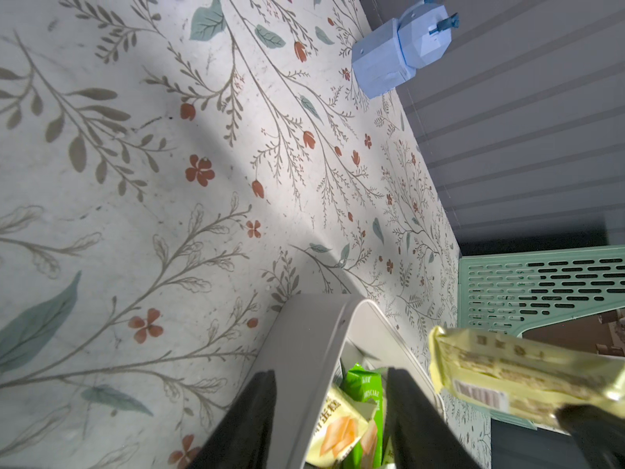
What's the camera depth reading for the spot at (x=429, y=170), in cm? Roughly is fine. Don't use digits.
Fifty centimetres.
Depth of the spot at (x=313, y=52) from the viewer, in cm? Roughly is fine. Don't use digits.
Twenty-five centimetres.
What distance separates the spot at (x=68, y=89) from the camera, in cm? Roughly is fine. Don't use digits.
Twelve centimetres.
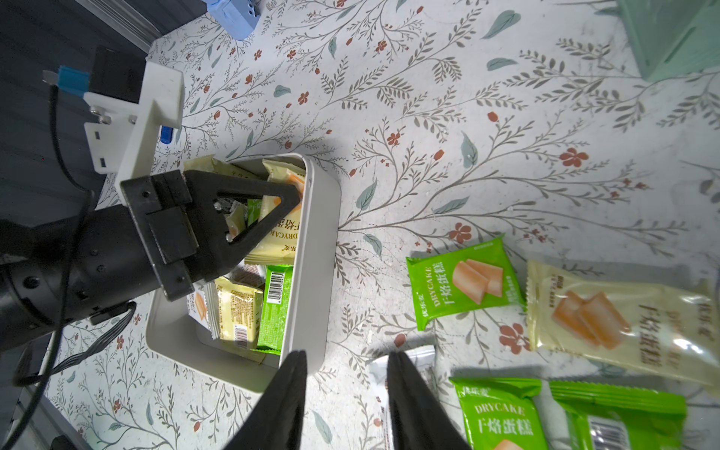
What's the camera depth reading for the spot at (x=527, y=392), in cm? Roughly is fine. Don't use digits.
Fifteen centimetres.
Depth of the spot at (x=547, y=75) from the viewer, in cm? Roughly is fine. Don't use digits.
Twenty centimetres.
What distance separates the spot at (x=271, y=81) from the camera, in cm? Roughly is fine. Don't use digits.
Thirty-seven centimetres.
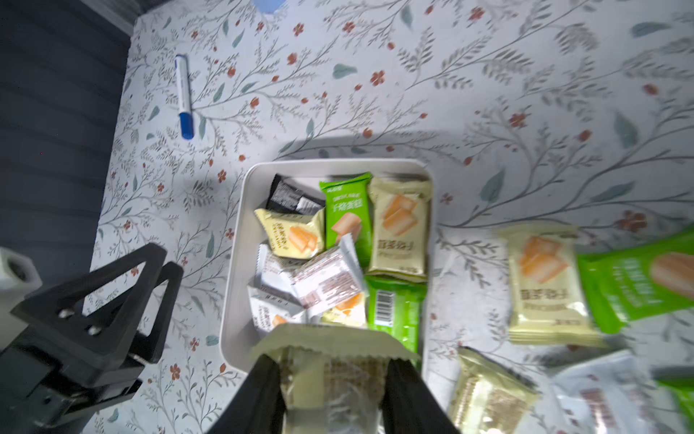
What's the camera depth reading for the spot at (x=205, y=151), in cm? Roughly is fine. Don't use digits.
Thirty-seven centimetres.
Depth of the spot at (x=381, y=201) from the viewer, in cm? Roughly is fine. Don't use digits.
Twenty-one centimetres.
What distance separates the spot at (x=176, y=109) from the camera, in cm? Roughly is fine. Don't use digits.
Forty-one centimetres.
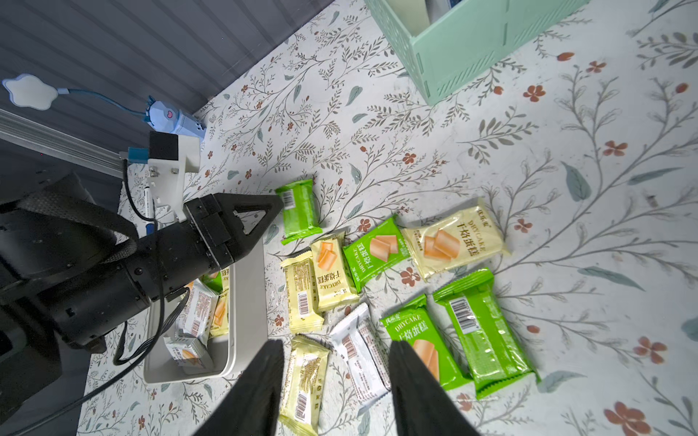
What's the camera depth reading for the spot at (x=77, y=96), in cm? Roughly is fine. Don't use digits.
Fifty-six centimetres.
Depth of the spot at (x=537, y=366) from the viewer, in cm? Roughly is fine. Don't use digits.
Nineteen centimetres.
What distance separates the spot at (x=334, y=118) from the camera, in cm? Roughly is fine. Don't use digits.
Thirty-seven centimetres.
